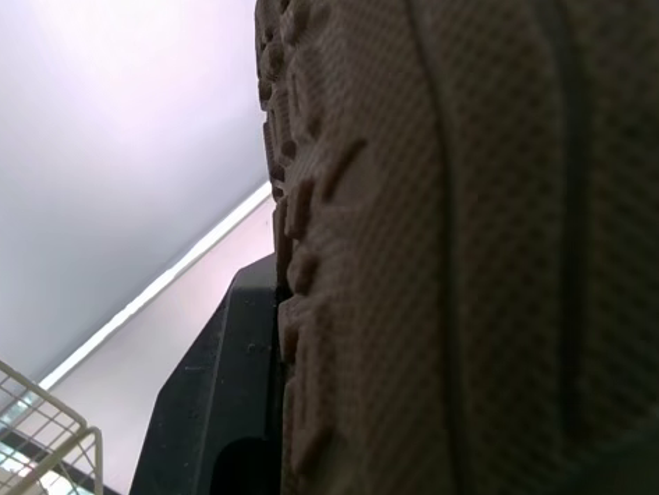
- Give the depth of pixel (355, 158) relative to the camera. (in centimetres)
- ~6.8 centimetres
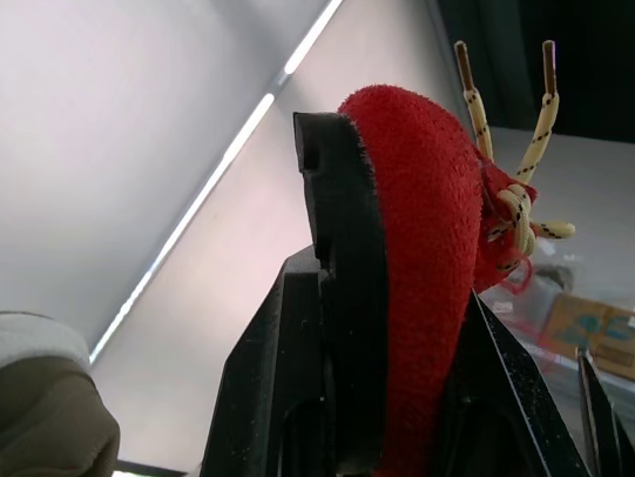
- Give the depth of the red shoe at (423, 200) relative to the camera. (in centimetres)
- ~6.3 centimetres
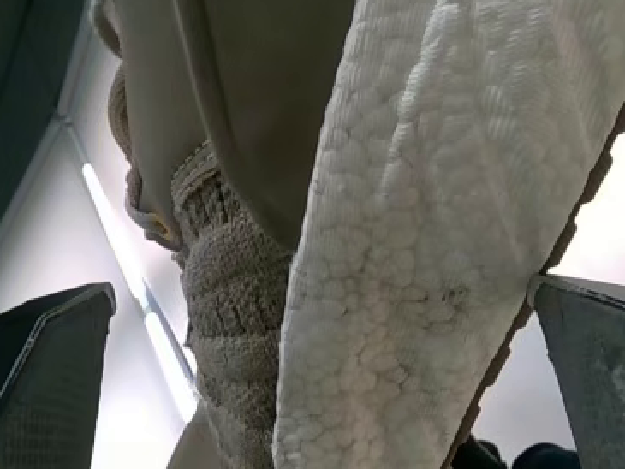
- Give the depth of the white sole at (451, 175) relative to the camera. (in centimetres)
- ~8.9 centimetres
